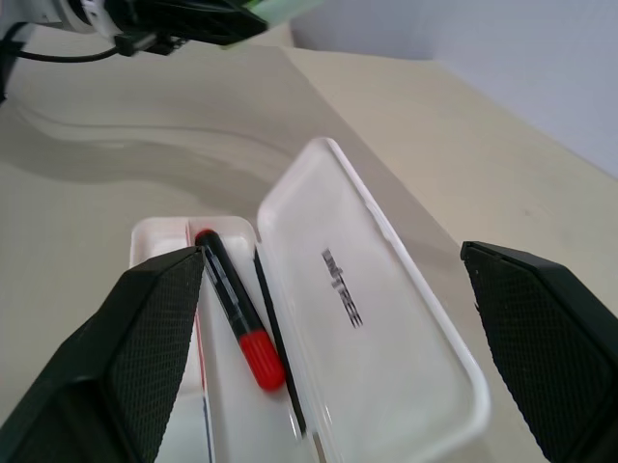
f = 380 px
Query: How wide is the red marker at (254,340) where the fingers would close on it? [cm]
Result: Close to 1.8 cm.
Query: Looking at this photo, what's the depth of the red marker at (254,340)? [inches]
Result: It's about 9.1 in away.
